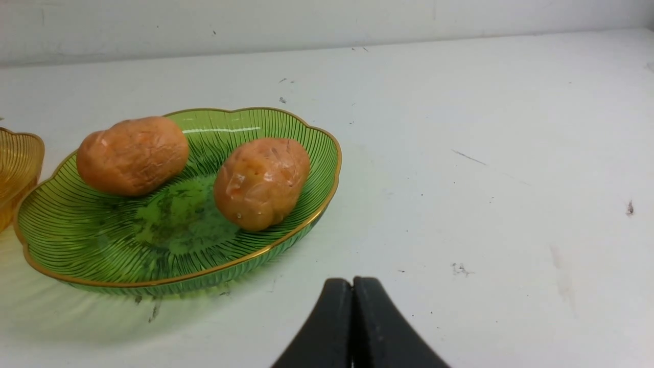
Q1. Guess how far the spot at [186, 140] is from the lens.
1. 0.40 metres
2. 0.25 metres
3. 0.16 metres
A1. 1.

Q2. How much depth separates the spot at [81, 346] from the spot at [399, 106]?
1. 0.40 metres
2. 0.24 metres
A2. 2.

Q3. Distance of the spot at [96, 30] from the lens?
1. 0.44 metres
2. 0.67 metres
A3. 2.

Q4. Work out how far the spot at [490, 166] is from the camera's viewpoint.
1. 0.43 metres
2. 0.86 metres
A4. 1.

